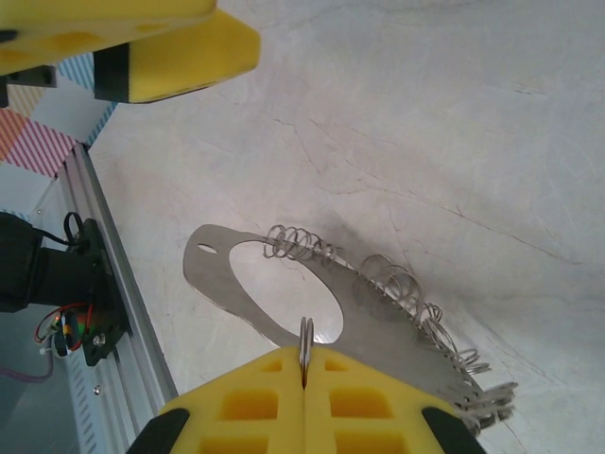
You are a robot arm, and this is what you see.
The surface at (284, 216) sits 29.9 cm from the camera.
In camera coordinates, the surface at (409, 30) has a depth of 27.8 cm.
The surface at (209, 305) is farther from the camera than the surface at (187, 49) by 16.3 cm.
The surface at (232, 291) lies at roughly 30.9 cm from the camera.
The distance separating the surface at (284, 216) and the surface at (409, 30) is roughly 17.0 cm.
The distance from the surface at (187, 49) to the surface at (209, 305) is 21.9 cm.
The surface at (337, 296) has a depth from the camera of 24.8 cm.
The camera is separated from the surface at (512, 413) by 17.5 cm.
